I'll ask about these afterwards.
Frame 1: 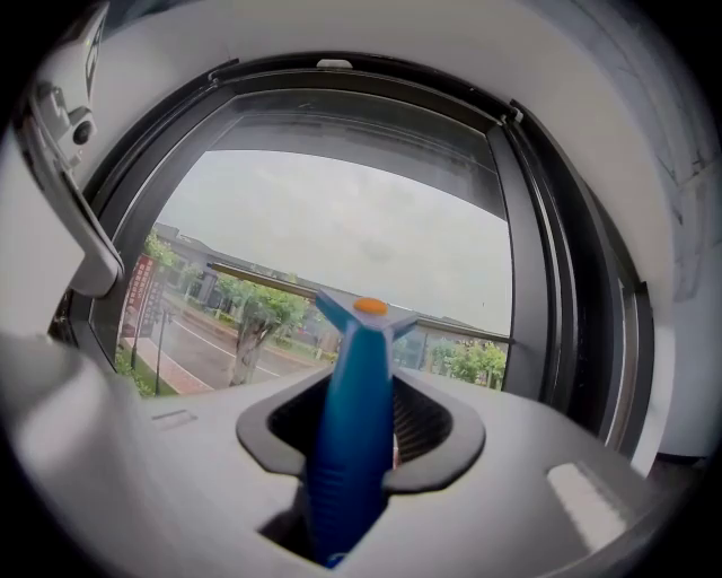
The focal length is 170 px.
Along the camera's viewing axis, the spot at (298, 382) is 7.2 cm out.
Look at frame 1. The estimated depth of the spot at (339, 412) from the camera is 6.5 cm.
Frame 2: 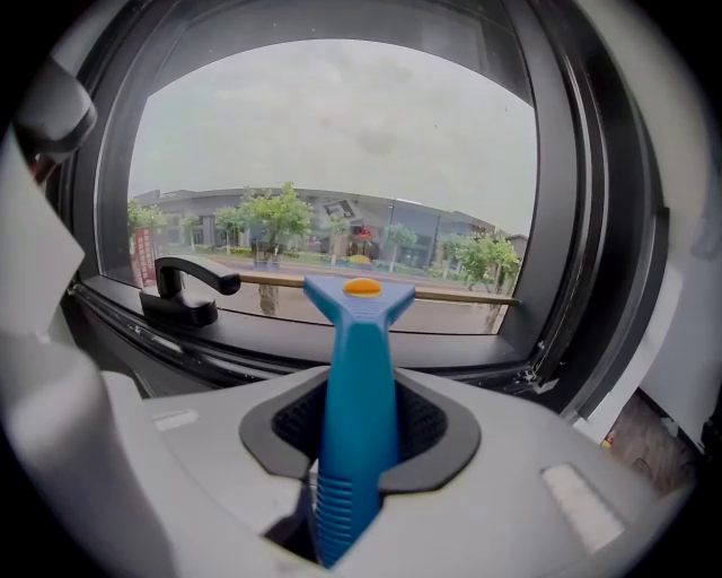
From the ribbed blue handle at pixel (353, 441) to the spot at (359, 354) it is 4.0 cm.
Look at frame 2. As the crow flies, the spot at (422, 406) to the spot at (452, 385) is 1.7 cm.
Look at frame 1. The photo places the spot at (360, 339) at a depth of 8.3 cm.
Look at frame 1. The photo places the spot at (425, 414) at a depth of 6.2 cm.
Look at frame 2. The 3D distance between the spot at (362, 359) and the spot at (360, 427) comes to 3.1 cm.
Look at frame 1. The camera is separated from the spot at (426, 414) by 6.1 cm.
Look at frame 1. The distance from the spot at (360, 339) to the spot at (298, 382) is 3.7 cm.
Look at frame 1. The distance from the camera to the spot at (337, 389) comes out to 7.1 cm.
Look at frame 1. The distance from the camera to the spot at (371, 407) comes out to 6.5 cm.
